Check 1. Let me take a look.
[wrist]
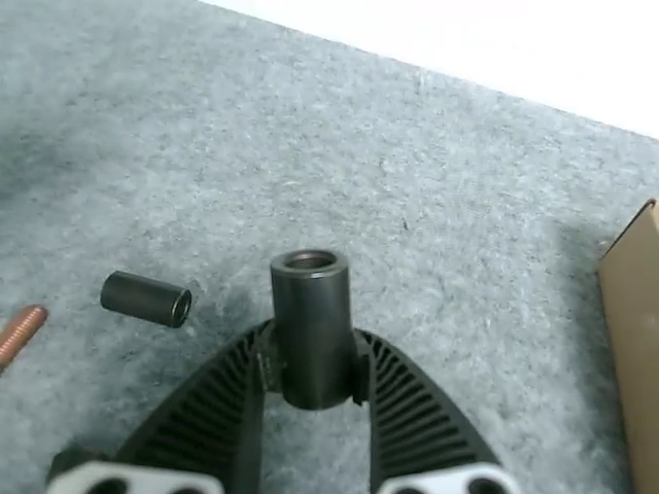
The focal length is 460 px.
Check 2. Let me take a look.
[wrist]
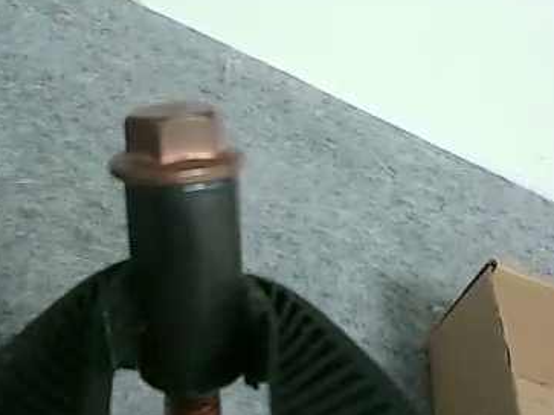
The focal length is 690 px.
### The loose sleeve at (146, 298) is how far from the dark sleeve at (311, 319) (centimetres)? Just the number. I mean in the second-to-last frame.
11.6

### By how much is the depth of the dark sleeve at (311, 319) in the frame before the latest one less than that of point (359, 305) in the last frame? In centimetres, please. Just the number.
19.7

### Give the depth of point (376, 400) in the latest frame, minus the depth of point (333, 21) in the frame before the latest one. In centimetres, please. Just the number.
-32.3

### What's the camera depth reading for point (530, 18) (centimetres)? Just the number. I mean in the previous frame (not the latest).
35.8

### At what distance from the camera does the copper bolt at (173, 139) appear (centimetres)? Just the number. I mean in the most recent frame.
10.7

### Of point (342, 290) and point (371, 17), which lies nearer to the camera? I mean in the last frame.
point (342, 290)

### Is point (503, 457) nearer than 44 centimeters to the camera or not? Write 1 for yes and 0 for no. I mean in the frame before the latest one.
1

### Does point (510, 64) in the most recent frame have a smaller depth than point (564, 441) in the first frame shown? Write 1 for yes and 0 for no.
0

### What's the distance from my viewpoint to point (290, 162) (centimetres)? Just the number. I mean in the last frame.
37.0

